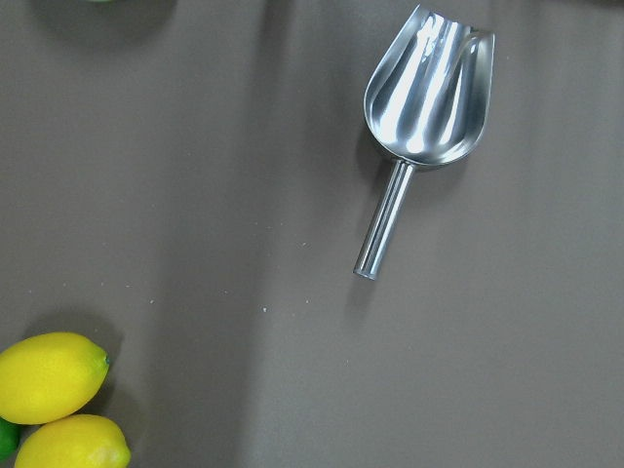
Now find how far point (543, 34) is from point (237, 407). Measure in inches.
16 inches.
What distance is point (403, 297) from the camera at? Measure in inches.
15 inches.
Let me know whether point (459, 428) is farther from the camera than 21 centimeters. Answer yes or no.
Yes.
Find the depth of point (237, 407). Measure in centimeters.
38 centimeters.
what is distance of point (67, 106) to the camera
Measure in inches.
16 inches.
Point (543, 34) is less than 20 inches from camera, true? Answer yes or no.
Yes.
